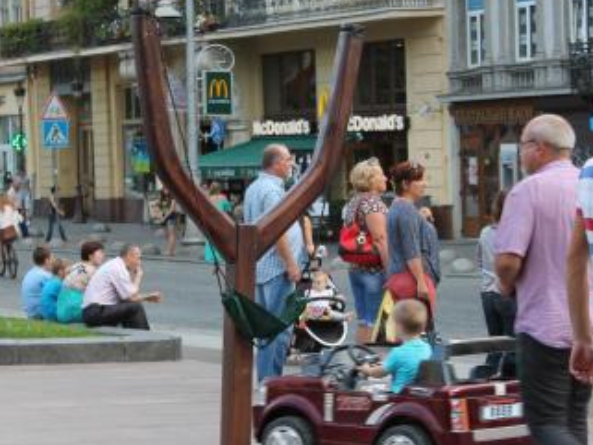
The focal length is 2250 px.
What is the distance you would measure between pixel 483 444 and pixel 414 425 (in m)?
0.37

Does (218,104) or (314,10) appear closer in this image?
(218,104)

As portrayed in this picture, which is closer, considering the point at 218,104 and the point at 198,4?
the point at 218,104

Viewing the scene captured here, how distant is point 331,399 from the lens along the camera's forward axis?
11646 mm

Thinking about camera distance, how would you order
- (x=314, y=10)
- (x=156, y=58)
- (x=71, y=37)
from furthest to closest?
(x=71, y=37) > (x=314, y=10) > (x=156, y=58)

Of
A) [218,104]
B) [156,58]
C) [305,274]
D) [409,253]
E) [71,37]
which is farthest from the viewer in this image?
[71,37]

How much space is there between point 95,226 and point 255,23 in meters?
8.53

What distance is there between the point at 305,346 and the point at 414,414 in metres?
9.01

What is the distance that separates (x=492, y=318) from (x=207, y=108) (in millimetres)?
27453

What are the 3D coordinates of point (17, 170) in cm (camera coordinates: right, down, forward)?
(-852, -158, 6868)

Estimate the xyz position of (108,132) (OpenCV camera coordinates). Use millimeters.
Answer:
(-5344, -2569, 63853)

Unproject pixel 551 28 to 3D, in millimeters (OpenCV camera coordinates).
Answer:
(5227, -3978, 46502)

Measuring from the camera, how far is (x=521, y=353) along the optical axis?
9.46 m

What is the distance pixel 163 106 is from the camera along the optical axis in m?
10.1

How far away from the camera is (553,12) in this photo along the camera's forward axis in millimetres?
46383

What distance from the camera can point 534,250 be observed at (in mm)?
9684

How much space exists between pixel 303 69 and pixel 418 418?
144 ft

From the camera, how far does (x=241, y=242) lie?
10247 mm

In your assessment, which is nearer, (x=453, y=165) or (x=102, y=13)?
(x=453, y=165)

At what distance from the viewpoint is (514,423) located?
36.9 feet

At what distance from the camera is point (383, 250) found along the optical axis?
16.0 meters

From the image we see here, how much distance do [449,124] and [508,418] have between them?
3854 cm

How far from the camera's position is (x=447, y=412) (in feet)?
36.4
